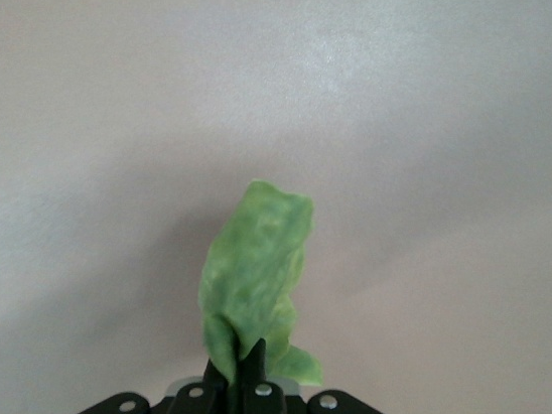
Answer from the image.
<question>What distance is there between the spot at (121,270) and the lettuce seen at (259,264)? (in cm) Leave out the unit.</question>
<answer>14.4</answer>
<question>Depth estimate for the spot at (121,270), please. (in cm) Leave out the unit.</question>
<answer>25.5</answer>
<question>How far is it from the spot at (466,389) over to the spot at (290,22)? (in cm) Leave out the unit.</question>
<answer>28.4</answer>
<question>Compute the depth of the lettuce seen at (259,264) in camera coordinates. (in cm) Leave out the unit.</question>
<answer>15.0</answer>
